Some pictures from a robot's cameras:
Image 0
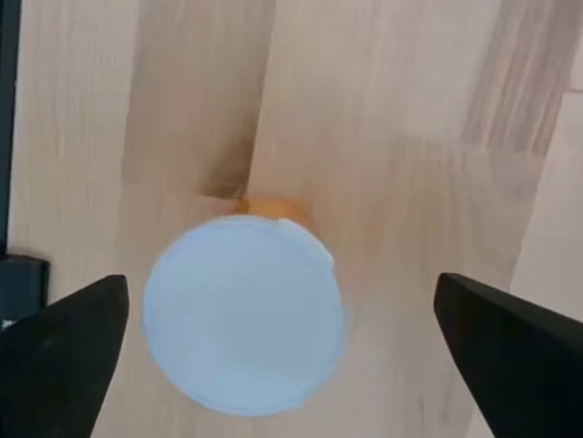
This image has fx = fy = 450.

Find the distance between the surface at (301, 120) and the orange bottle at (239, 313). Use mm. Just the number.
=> 79
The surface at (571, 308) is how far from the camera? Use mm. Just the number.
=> 163
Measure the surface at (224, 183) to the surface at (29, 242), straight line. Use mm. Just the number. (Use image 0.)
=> 84
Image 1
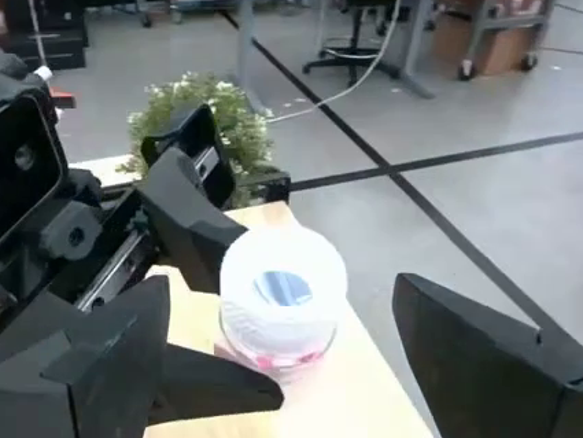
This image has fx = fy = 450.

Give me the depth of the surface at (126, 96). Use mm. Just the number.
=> 2808
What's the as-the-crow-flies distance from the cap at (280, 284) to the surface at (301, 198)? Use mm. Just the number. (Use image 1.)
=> 1977
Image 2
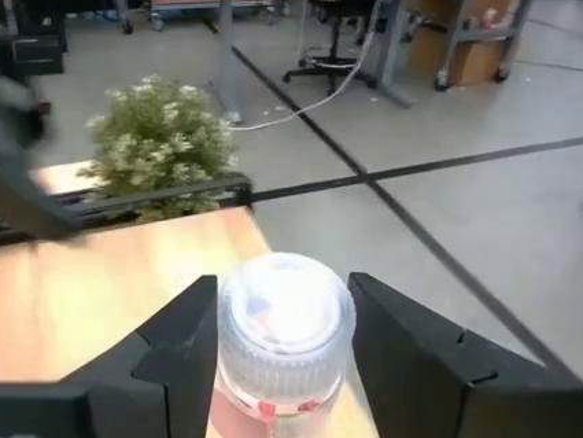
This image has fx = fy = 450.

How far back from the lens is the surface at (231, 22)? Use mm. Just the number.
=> 2637
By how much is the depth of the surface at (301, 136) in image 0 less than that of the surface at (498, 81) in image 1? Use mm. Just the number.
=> 3161
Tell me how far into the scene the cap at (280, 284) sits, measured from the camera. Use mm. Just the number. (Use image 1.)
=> 111
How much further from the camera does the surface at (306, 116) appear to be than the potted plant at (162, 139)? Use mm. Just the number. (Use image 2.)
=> 2397
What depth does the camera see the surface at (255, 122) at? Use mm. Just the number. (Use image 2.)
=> 2729
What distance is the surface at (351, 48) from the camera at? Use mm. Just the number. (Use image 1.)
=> 3310
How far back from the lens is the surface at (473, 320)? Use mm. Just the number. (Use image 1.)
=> 83
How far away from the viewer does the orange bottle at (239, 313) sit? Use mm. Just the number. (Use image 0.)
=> 102
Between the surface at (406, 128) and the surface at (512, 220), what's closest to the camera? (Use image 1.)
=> surface at (512, 220)
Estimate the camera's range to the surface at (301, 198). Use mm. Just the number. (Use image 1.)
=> 2085
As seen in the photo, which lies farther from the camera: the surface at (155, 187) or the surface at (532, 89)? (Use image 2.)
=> surface at (532, 89)
